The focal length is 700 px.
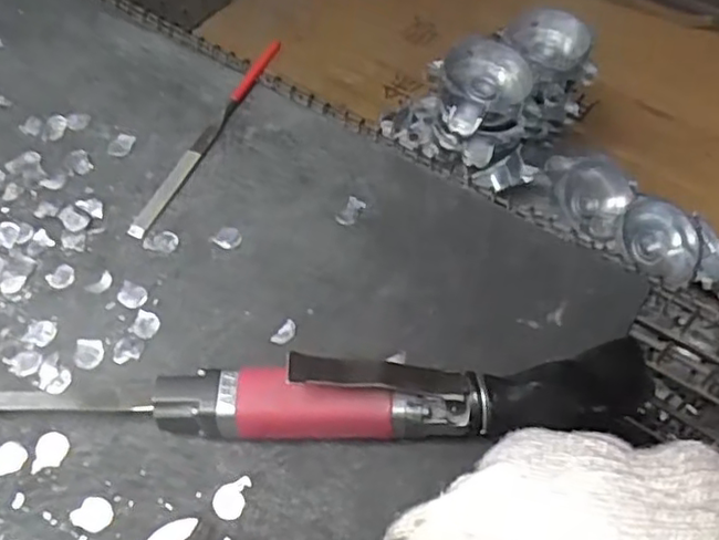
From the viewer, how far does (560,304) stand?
38.5 centimetres

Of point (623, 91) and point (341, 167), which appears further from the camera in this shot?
point (623, 91)

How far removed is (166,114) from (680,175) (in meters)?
1.169

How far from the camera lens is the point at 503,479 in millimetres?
239

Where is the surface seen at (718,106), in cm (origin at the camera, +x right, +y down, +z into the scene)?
(75.7, -34.4, 147.6)

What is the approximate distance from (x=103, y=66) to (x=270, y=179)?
6.11 inches

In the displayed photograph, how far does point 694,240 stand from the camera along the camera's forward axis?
3.412 ft

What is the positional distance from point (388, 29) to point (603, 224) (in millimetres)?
733

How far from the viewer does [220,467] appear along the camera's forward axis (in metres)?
0.333

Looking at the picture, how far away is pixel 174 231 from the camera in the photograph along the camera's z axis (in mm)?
408

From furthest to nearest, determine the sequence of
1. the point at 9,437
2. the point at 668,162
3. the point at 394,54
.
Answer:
the point at 394,54 > the point at 668,162 > the point at 9,437

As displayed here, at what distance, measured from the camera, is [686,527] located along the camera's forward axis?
0.727 feet

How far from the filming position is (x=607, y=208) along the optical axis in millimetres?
1053

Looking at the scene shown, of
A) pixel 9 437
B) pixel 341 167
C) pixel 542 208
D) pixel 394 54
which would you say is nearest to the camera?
pixel 9 437

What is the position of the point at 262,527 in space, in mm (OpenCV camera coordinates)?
(-44, 117, 319)

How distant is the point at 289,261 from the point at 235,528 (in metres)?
0.147

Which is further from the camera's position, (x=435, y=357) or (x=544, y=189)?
(x=544, y=189)

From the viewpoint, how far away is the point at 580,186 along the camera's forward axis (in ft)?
3.557

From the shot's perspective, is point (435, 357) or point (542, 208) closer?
point (435, 357)

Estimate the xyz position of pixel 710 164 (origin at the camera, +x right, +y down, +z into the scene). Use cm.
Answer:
(68.6, -20.6, 136.7)

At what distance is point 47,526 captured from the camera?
1.041 ft

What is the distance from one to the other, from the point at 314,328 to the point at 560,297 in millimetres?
136
